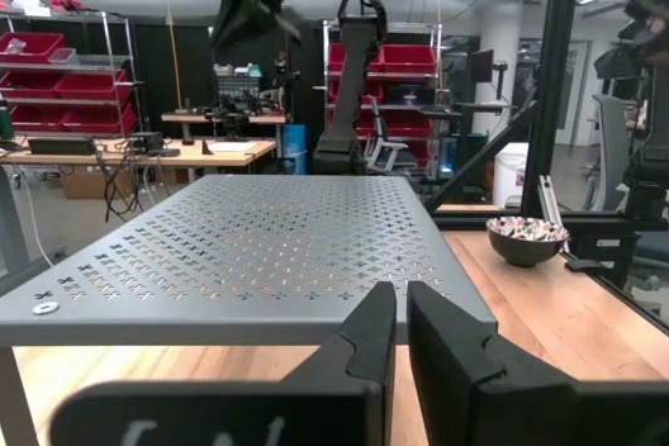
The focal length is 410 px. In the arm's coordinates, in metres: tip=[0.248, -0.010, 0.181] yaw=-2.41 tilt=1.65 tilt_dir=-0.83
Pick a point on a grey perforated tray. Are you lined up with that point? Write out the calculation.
Grey perforated tray: pixel (245, 265)
Spot straight below the gripper: (394, 433)
Error right in the picture ≈ -0.079 m
Error up in the picture ≈ 0.120 m
Picture right, in the arm's axes = (cos(yaw), sin(yaw)) = (cos(-2.41), sin(-2.41)) = (-0.744, -0.668)
Picture up, in the arm's axes = (-sin(yaw), cos(yaw)) = (0.668, -0.744)
Move = error right × picture right + error up × picture up = -0.079 × (-0.744, -0.668) + 0.120 × (0.668, -0.744) = (0.139, -0.037) m
Goal = tip + move = (0.248, -0.010) + (0.139, -0.037) = (0.387, -0.047) m
Length of the move = √(0.139² + (-0.037)²) = 0.144 m
Lined up (within 0.02 m)? 0.144 ≥ 0.02, so no
